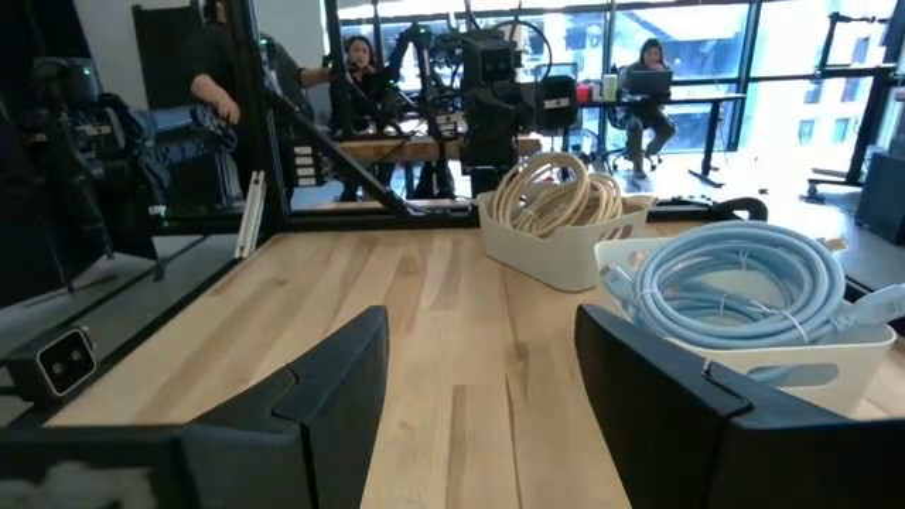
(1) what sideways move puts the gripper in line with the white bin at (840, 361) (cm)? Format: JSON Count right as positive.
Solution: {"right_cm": 22.1}
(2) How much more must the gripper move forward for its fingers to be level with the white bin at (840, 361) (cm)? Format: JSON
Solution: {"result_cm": 13.5}
